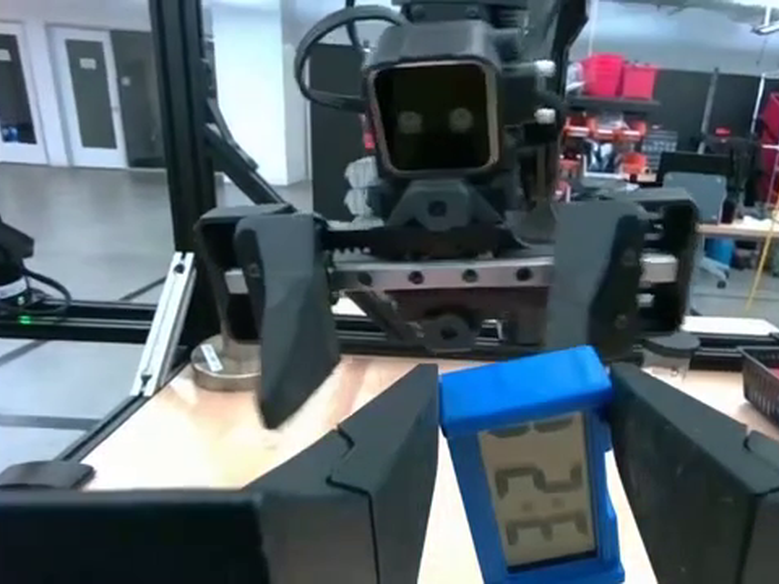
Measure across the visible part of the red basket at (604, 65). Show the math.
Actual span ≈ 15.3 cm
Edges: (603, 54), (603, 96)
Span in pixels = 96 − 54 = 42 px
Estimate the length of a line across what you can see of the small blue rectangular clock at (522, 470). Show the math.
Actual span ≈ 3.1 cm
Edges: (456, 475), (605, 464)
Span in pixels = √((605 − 456)² + (475 − 464)²) = 149 px
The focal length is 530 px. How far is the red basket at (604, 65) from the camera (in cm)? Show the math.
Distance = focal length × actual span / span in pixels = 530 × 15.3 / 42 = 193.1 cm
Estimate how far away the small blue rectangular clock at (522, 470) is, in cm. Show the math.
Distance = focal length × actual span / span in pixels = 530 × 3.1 / 149 = 11.0 cm
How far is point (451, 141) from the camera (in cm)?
19.5
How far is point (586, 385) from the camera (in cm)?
10.2
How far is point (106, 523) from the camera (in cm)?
3.5
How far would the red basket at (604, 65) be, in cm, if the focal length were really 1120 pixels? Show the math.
Distance = focal length × actual span / span in pixels = 1120 × 15.3 / 42 = 408.0 cm
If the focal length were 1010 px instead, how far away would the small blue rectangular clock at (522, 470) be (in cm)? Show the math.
Distance = focal length × actual span / span in pixels = 1010 × 3.1 / 149 = 21.0 cm
